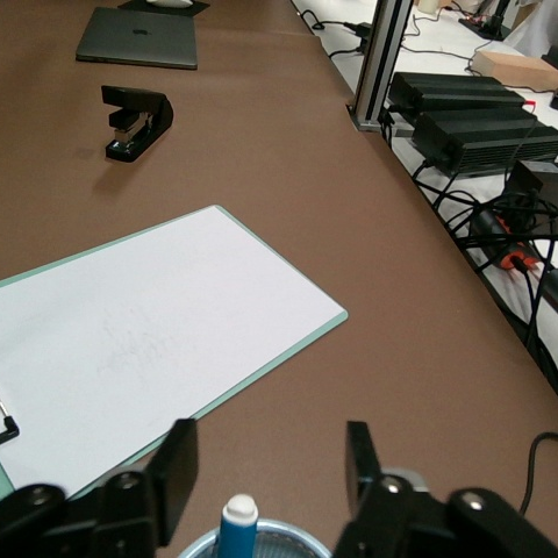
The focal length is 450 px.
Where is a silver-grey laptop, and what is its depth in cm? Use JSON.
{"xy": [136, 37], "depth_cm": 89.8}
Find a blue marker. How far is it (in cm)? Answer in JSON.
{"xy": [237, 531], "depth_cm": 17.5}
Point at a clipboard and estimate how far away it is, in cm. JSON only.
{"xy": [108, 343], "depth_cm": 37.5}
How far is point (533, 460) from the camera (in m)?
0.359
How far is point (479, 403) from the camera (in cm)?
39.4
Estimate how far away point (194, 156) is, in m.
0.622
